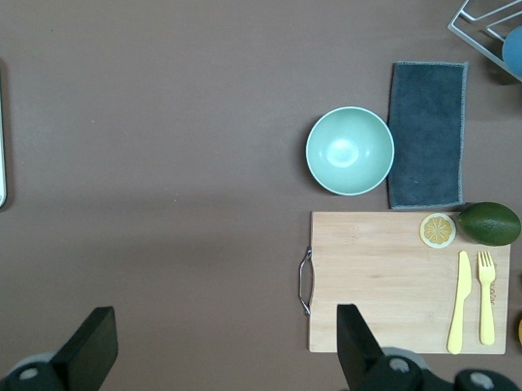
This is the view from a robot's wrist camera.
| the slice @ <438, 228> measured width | 5.8 cm |
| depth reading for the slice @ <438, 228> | 60.6 cm |
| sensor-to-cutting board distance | 61.1 cm |
